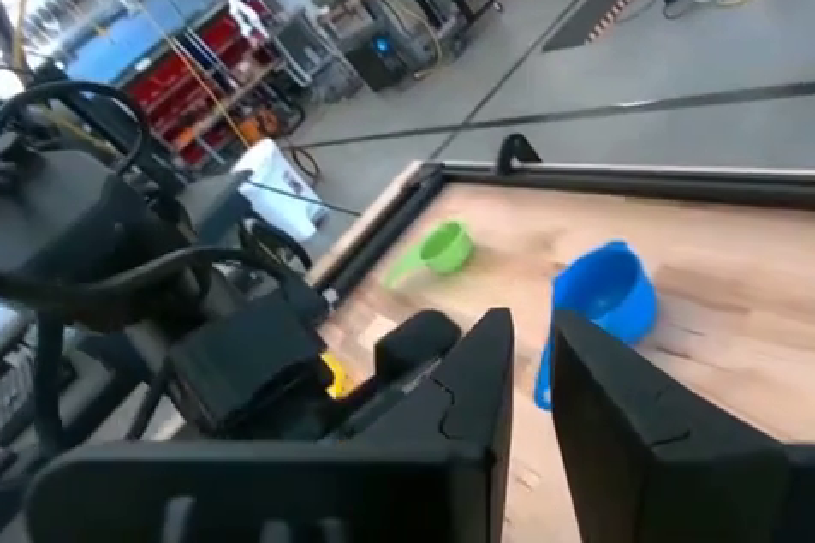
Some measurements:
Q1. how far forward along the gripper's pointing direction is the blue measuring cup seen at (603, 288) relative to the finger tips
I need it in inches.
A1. 12.6

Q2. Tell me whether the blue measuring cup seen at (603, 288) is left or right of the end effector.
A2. right

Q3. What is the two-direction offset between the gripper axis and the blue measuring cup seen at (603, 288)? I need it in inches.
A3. right: 3.6, down: 5.6

